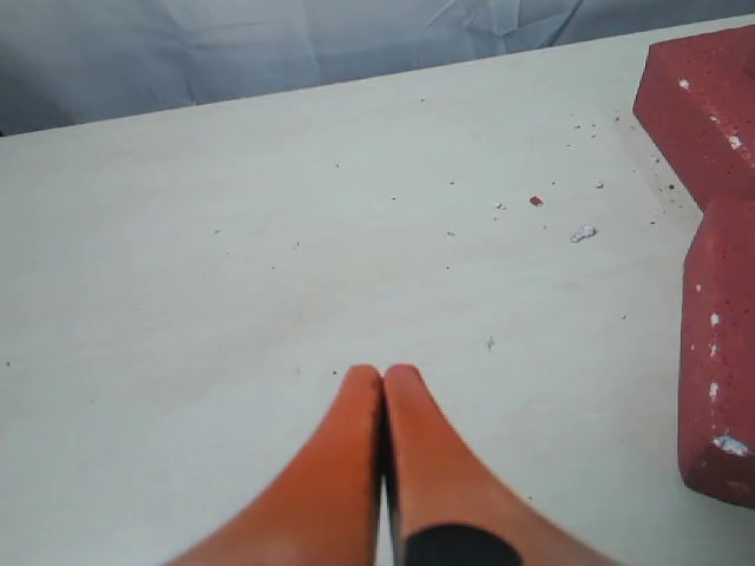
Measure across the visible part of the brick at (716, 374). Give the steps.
Physical span ≈ 12.6 cm
Opposite edges: (716, 198), (716, 497)
Span in the image = 497 − 198 = 299 px
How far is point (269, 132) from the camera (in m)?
0.404
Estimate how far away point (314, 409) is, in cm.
27.0
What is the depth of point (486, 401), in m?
0.265
